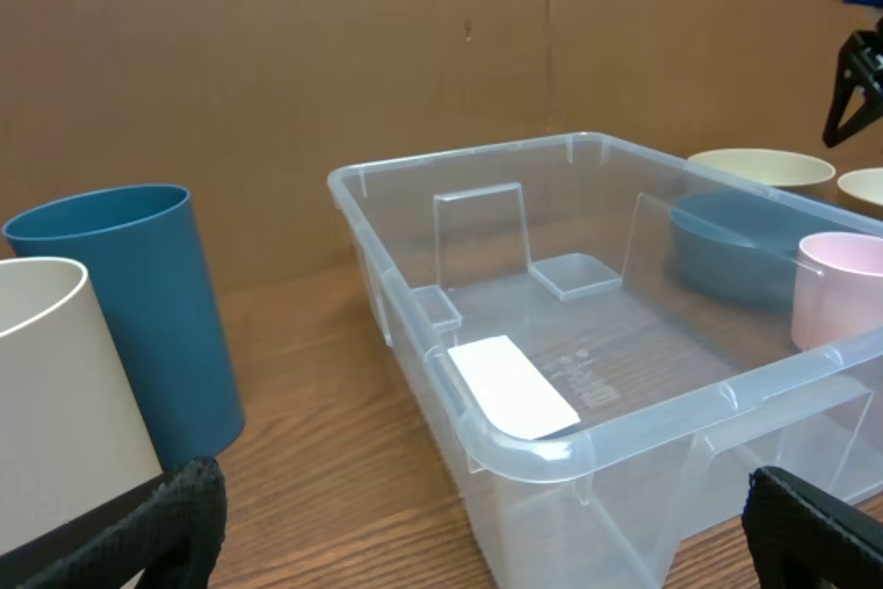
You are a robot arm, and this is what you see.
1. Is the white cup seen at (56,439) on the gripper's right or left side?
left
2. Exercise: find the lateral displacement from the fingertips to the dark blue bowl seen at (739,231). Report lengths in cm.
right by 18.3 centimeters
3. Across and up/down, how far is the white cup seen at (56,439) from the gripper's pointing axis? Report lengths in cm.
left by 16.8 centimeters, then down by 6.8 centimeters
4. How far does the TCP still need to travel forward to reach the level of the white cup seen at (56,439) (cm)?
8.8 centimeters
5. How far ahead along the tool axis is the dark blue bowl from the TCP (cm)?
29.9 centimeters
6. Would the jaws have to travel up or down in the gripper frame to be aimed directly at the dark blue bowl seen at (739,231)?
down
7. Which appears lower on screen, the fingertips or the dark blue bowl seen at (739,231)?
the fingertips
